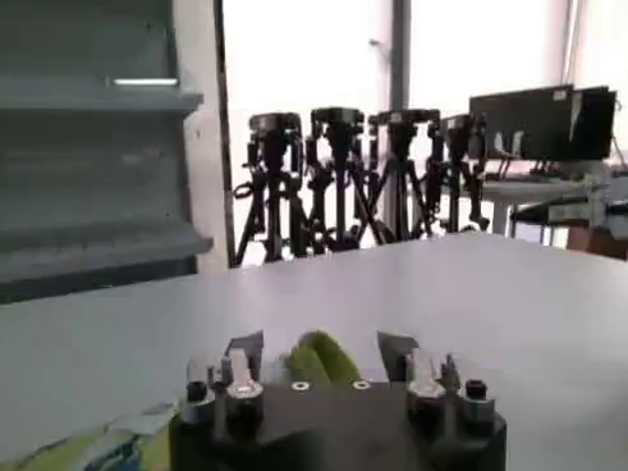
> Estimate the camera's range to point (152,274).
1.35 metres
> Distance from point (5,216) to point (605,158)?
2.44 metres
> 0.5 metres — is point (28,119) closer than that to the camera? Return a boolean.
False
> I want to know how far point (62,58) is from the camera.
1.18 metres
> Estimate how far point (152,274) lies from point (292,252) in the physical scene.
0.47 metres
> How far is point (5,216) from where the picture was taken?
1.15 metres
